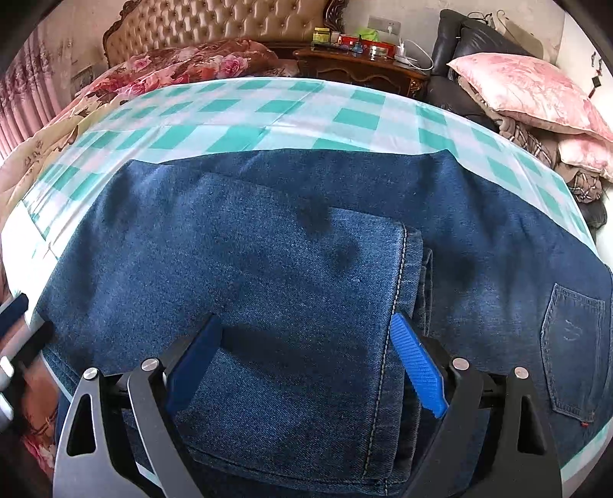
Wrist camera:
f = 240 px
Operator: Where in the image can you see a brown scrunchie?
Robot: I don't see a brown scrunchie.
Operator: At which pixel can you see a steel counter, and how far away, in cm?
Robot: I can't find the steel counter in this picture.
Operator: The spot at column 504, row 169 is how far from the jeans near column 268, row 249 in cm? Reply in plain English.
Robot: The jeans near column 268, row 249 and the spot at column 504, row 169 are 36.0 centimetres apart.
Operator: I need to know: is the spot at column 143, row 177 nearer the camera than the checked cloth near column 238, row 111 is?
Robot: yep
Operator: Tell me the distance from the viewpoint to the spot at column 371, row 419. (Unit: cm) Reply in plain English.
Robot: The estimated depth of the spot at column 371, row 419 from the camera is 9.1 centimetres.
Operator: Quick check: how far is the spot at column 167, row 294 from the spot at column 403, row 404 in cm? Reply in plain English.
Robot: Measured in 3D, the distance from the spot at column 167, row 294 to the spot at column 403, row 404 is 14.9 centimetres.
